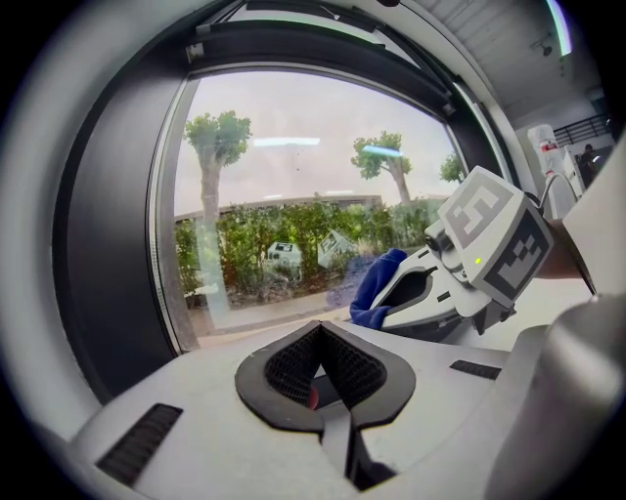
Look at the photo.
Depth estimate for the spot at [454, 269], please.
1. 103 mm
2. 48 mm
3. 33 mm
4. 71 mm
1
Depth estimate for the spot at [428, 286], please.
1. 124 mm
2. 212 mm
1
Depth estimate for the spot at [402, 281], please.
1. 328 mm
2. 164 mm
2
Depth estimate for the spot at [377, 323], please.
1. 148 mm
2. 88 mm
1
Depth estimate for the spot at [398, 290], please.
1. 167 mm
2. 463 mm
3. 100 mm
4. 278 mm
1
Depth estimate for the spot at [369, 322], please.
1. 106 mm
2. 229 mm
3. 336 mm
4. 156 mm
4
